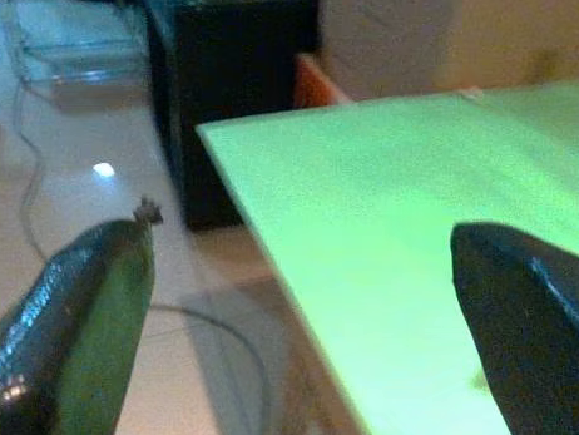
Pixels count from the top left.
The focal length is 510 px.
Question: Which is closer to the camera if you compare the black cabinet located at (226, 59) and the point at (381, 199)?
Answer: point at (381, 199)

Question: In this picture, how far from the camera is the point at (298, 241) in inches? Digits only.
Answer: 15.4

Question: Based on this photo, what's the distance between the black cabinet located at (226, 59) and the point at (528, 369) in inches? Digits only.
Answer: 35.2

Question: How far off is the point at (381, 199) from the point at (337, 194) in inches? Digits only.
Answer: 1.5

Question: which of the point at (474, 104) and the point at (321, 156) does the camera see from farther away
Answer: point at (474, 104)

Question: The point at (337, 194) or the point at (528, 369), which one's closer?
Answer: point at (528, 369)

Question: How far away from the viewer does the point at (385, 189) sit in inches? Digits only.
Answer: 17.7

